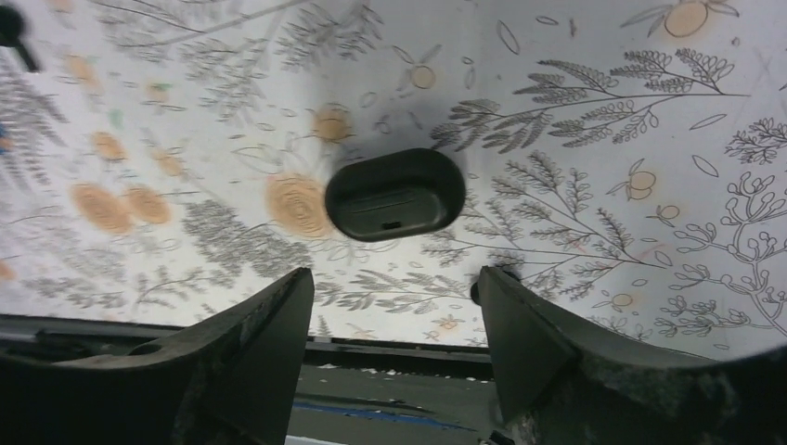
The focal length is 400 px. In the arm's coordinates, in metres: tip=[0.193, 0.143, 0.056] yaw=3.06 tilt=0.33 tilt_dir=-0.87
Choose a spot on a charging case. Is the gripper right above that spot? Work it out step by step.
Charging case: at (394, 195)
Where the gripper would land: (414, 224)
Gap right in the image ≈ -0.008 m
Gap up in the image ≈ 0.013 m
Image right, in the arm's axes = (cos(yaw), sin(yaw)) = (cos(3.06), sin(3.06)) = (-0.997, 0.082)
Image up, in the arm's axes = (-sin(yaw), cos(yaw)) = (-0.082, -0.997)
Move = gap right × image right + gap up × image up = -0.008 × (-0.997, 0.082) + 0.013 × (-0.082, -0.997) = (0.007, -0.014) m
Goal = tip + move = (0.193, 0.143) + (0.007, -0.014) = (0.200, 0.129) m
Distance to move = √(0.007² + (-0.014)²) = 0.016 m
Lined up (within 0.02 m)? 0.016 < 0.02, so yes
